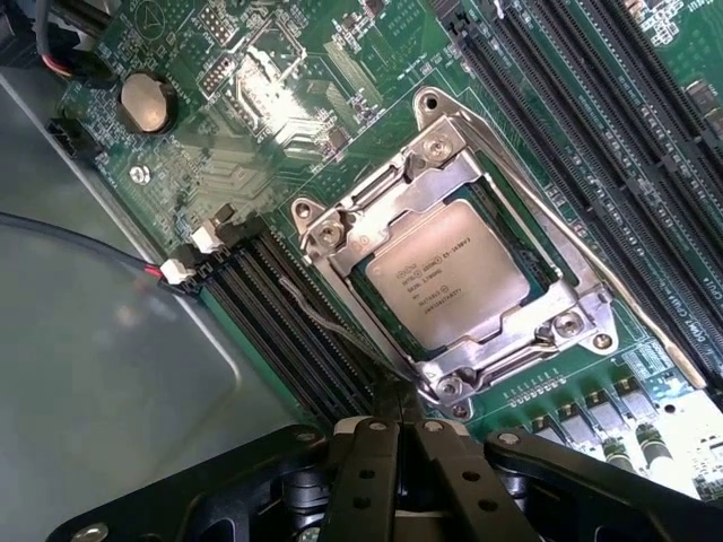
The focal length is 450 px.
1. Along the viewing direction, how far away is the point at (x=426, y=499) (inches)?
3.8 inches.
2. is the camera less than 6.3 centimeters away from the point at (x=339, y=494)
No.
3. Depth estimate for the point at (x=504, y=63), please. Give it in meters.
0.125 meters.
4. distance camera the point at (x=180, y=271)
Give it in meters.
0.163 meters.
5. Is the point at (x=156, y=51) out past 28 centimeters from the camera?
No.
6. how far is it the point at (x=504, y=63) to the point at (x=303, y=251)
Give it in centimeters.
8.9 centimeters.
